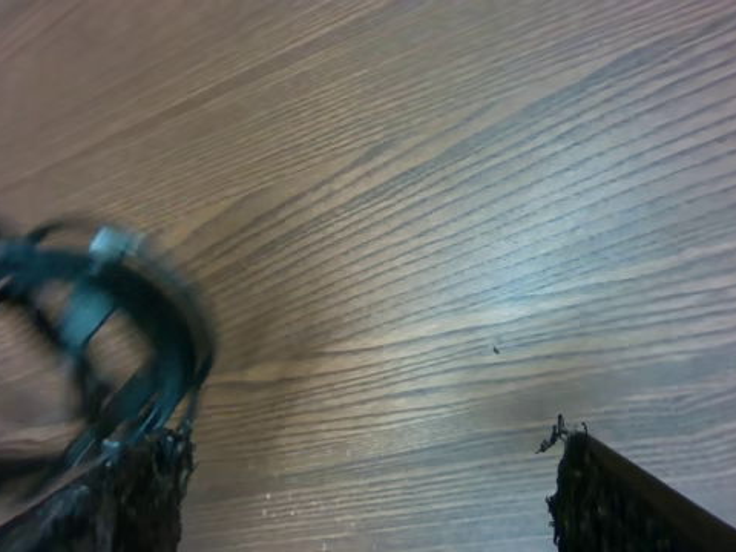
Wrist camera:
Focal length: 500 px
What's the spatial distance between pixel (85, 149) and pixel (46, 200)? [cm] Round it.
6 cm
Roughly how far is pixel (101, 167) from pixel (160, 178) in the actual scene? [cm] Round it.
6 cm
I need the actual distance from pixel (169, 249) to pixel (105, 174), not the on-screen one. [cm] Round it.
9 cm
